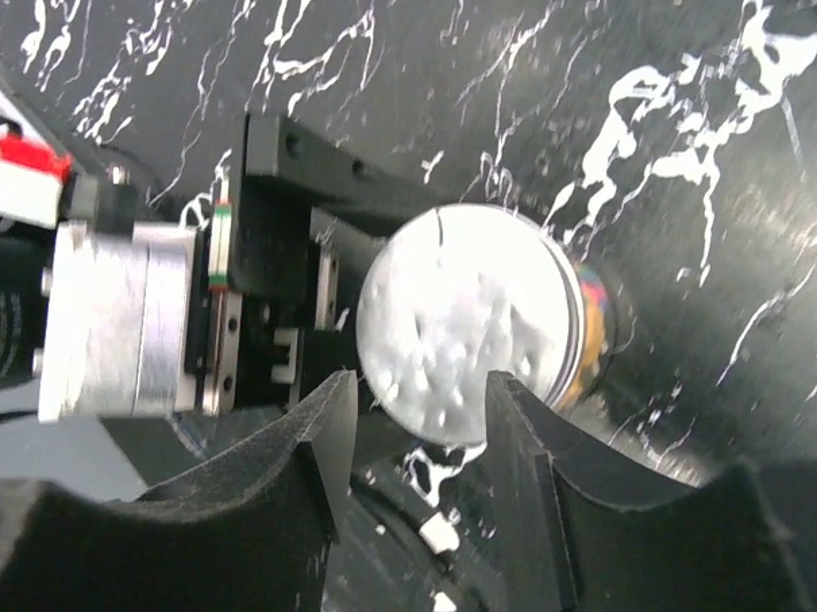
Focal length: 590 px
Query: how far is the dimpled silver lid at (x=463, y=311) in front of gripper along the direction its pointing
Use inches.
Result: Looks like 1.8 inches.
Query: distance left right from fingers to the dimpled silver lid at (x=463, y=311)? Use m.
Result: Around 0.015 meters right.
